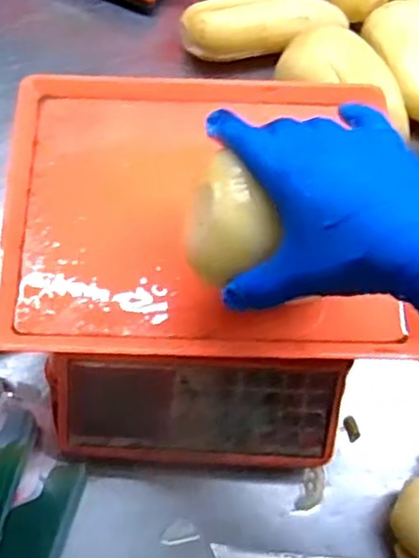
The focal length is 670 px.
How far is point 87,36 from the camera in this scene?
0.731m

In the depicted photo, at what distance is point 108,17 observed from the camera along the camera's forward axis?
2.432 feet

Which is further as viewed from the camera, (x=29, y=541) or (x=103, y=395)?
(x=103, y=395)

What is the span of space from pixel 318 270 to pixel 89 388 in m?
0.353

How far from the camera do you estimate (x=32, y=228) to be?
48.0cm

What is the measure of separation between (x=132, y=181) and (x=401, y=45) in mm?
356

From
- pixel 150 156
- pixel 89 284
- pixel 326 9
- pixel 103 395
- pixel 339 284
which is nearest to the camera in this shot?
pixel 339 284

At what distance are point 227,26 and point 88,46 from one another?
0.166 metres

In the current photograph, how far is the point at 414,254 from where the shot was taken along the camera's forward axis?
30.9cm

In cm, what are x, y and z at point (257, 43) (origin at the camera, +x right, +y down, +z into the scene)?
(4.9, -24.0, 67.4)

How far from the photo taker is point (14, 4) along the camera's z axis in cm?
74.7

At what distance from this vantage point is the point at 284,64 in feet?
2.204

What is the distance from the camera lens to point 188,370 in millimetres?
487

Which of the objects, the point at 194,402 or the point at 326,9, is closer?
the point at 194,402

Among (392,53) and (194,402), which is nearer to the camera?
(194,402)

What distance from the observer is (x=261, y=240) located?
37.1 cm

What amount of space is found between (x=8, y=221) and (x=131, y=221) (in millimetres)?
91

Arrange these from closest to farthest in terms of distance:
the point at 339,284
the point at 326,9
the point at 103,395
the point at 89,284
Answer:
the point at 339,284 → the point at 89,284 → the point at 103,395 → the point at 326,9

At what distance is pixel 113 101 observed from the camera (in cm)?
54.1

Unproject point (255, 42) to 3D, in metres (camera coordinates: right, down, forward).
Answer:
(0.047, -0.241, 0.674)

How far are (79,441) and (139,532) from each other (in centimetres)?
8.0

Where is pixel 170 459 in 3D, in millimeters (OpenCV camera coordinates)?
(-30, 135, 513)

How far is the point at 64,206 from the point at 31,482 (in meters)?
0.209
